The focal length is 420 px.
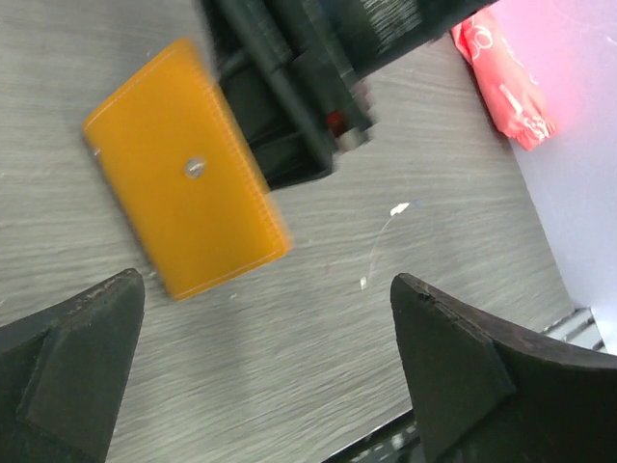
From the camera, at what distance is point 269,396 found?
0.237 m

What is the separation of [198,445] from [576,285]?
1.662ft

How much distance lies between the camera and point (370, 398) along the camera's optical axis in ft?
0.920

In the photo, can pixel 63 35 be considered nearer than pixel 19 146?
No

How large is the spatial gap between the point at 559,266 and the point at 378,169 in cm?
32.4

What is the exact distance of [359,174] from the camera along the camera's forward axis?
338 millimetres

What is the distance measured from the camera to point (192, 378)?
8.43 inches

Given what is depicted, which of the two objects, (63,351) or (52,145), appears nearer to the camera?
(63,351)

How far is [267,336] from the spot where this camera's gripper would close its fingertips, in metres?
0.109

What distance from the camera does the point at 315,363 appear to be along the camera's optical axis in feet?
0.861

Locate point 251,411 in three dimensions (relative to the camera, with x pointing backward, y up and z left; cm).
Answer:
(-22.8, -10.0, 3.2)

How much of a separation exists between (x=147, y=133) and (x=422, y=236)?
252 mm

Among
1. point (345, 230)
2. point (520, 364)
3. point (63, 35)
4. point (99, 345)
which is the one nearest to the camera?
point (520, 364)

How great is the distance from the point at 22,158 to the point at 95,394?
148mm

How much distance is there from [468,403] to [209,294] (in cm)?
16.6

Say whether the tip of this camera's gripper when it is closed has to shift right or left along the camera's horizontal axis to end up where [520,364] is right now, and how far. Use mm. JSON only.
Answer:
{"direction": "right", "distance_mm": 52}

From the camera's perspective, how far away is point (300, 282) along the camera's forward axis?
0.274m

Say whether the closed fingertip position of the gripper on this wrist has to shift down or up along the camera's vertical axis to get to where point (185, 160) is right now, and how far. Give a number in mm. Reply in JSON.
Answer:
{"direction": "up", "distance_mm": 49}

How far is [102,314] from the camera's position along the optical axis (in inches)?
4.23

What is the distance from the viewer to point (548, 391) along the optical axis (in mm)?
67

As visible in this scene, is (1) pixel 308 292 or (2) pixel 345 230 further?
(2) pixel 345 230

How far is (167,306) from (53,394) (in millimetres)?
136

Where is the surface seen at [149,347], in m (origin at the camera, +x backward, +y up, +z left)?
(-0.206, -0.059, 0.081)

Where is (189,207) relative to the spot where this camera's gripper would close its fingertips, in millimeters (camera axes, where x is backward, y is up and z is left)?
(-40, 30, 40)

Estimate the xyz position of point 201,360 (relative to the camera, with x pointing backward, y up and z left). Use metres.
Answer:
(-0.220, -0.069, 0.058)

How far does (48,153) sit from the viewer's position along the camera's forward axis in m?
0.202

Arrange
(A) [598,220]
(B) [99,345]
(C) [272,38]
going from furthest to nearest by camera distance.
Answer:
(A) [598,220]
(C) [272,38]
(B) [99,345]
